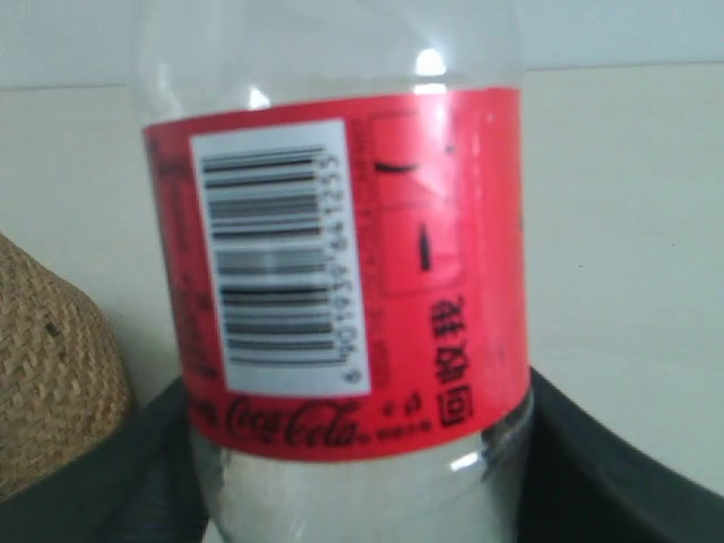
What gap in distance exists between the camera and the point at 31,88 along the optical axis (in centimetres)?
61.4

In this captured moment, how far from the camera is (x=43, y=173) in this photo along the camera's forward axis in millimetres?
538

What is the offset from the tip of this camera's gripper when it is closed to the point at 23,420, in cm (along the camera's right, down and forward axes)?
(-16.7, 5.3, 15.9)

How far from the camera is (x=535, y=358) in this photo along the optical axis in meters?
0.35

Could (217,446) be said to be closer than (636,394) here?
Yes

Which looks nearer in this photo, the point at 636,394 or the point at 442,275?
the point at 442,275

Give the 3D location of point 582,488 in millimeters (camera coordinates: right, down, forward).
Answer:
(30, 33, 77)

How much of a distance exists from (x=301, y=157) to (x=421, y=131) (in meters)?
0.01

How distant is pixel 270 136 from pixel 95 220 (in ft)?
1.57

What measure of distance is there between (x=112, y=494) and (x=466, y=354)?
48mm

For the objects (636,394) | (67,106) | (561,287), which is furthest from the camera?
(67,106)

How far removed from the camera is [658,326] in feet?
1.12

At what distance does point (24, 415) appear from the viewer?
27.9cm

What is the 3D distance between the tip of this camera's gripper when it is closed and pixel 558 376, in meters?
0.25

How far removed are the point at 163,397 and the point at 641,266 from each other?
343 mm

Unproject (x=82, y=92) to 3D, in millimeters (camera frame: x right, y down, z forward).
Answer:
(-292, -165, 591)

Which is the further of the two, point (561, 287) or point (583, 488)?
point (561, 287)

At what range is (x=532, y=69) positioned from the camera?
469 millimetres

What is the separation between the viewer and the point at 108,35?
0.52m

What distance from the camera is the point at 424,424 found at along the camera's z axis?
0.238 feet

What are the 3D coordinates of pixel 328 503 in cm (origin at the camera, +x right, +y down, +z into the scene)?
(-0.4, 3.5, 7.7)

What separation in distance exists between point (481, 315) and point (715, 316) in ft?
1.08

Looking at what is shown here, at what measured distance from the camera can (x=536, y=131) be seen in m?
0.44

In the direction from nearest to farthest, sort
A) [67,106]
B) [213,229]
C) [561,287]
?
[213,229], [561,287], [67,106]

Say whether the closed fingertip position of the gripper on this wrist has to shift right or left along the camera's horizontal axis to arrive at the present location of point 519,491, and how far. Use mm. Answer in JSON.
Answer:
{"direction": "right", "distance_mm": 29}

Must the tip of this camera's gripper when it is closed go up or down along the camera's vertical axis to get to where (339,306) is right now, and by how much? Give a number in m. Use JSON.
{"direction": "up", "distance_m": 0.025}
